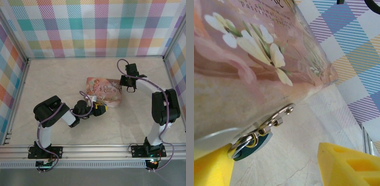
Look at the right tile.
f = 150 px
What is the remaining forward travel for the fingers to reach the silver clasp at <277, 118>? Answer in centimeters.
That'd be 0.8 cm.
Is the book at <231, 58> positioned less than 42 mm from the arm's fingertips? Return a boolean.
False
